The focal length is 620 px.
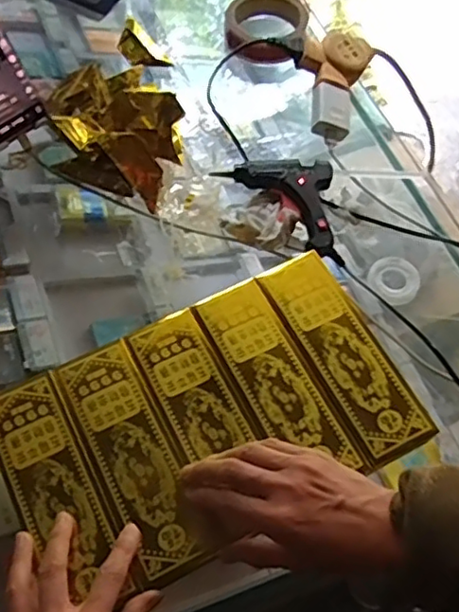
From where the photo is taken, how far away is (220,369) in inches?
20.54

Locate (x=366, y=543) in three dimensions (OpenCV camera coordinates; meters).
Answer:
(0.091, 0.157, 0.408)

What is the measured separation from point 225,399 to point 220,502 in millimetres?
96

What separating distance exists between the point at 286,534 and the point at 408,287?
28.1cm

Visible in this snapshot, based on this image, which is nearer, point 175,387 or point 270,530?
point 270,530

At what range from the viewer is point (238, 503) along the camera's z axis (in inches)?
16.91

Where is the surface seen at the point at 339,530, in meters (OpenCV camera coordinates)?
(0.074, 0.150, 0.413)

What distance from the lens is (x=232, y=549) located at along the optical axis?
1.464 ft

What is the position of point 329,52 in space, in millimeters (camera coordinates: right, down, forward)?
(112, -282, 700)

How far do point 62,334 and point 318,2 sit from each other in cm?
138.6

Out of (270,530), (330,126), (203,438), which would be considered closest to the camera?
(270,530)

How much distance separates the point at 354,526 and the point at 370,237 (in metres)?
0.473

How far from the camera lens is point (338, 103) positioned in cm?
68.4

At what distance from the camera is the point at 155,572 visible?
0.444 meters

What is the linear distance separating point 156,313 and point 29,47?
480mm

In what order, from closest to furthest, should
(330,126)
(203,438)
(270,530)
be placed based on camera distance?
(270,530), (203,438), (330,126)

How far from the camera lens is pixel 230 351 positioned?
1.736 feet

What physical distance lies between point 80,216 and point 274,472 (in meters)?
0.430

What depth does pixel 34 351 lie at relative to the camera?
2.007ft

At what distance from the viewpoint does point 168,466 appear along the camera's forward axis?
1.583 feet

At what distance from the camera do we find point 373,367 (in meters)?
0.525

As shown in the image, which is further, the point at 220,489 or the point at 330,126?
the point at 330,126

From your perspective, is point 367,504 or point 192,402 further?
point 192,402
